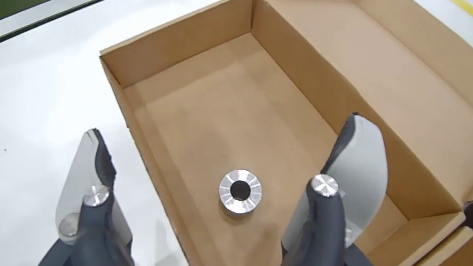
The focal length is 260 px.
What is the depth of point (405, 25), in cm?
37.2
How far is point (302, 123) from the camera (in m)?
0.304
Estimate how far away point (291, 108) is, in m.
0.313
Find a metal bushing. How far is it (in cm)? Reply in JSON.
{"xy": [240, 189], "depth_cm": 23.1}
